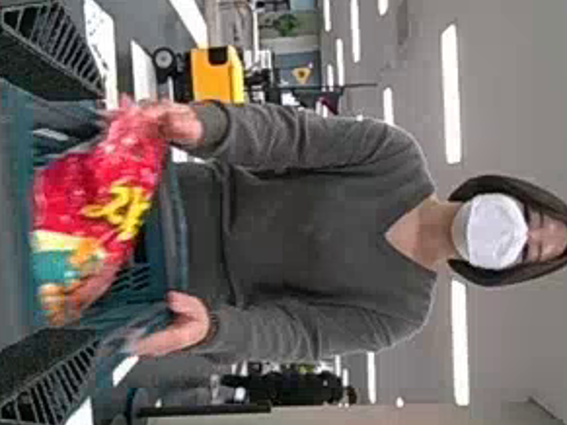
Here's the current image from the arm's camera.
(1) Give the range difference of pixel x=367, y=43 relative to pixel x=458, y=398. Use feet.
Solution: 10.4ft
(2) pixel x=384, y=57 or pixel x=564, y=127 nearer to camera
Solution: Pixel x=564, y=127
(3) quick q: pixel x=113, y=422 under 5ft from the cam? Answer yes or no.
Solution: No
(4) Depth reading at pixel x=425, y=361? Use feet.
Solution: 17.6ft
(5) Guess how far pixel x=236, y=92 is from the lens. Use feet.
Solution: 12.0ft
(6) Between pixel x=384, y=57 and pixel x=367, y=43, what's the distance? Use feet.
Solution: 4.0ft
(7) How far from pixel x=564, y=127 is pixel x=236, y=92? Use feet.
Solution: 7.8ft
